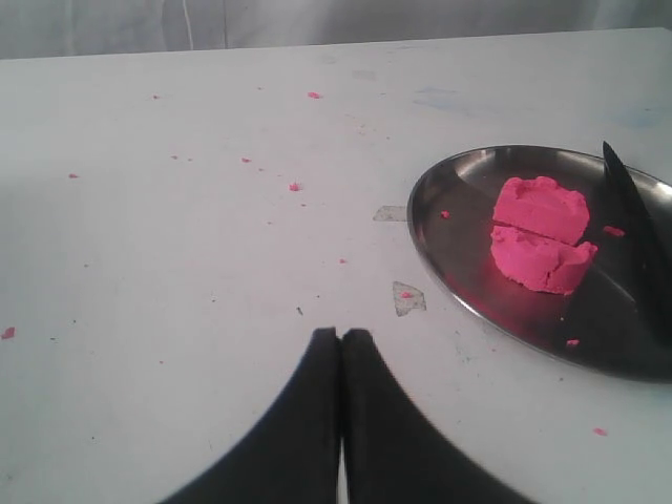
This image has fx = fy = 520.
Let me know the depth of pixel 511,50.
0.754 m
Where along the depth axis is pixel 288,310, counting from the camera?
0.327 m
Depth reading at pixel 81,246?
0.368 m
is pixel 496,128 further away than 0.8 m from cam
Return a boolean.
false
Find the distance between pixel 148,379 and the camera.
0.284 m
